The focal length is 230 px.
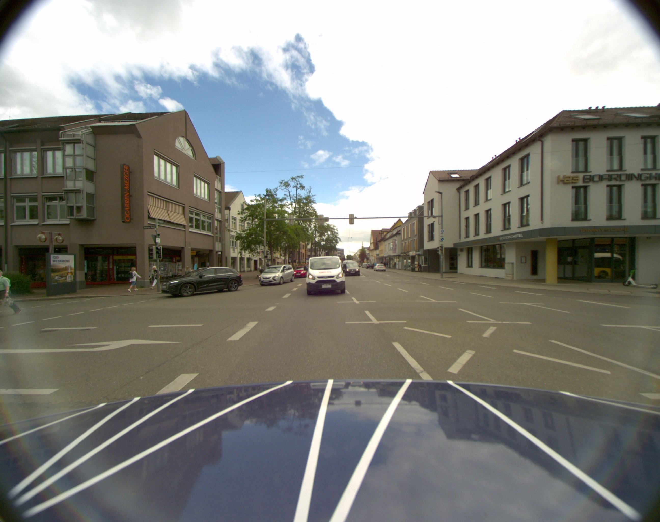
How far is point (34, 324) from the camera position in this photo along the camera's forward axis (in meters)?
7.69

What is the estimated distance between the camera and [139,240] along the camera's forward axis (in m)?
17.0

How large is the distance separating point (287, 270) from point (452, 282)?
47.4 ft

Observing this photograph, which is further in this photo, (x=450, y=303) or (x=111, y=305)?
(x=111, y=305)

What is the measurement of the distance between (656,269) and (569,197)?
23.9 feet

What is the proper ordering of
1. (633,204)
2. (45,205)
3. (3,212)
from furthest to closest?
(3,212) → (45,205) → (633,204)

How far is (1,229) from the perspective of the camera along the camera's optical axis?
1773 cm

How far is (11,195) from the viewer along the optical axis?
17608 mm

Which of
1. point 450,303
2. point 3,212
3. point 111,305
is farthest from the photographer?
point 3,212

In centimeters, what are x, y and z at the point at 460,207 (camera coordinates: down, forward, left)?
(-679, 2827, -1578)

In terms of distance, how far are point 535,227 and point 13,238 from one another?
39.3m

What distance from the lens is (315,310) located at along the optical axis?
27.2 feet

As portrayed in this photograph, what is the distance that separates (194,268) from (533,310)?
25.2 metres

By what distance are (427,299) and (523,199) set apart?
14789 mm

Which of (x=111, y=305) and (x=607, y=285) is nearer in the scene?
(x=111, y=305)

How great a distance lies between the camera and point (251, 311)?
28.2ft

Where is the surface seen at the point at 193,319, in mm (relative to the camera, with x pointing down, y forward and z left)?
(1843, 7656, 4546)

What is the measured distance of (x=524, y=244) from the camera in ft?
62.2

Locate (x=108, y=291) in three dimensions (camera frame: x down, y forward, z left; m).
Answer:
(1.97, 16.29, 15.70)

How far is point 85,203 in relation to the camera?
16512mm

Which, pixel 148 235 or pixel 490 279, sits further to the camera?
pixel 490 279

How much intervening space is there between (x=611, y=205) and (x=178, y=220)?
32.7m

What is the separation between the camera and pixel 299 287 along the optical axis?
17.0 metres
